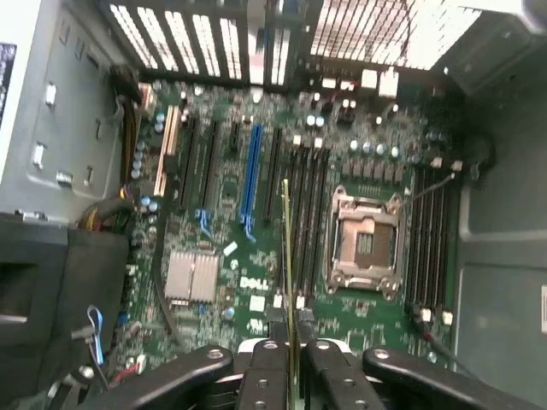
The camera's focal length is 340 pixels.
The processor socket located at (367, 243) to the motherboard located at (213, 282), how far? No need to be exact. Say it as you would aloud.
Six inches
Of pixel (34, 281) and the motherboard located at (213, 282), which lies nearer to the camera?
Pixel (34, 281)
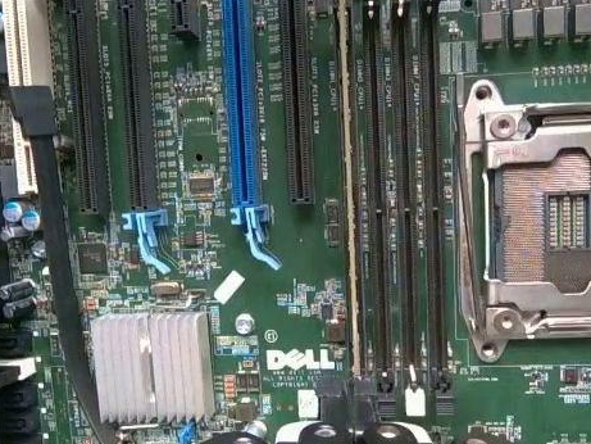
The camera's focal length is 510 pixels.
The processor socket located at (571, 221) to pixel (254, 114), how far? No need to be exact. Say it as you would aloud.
Five inches
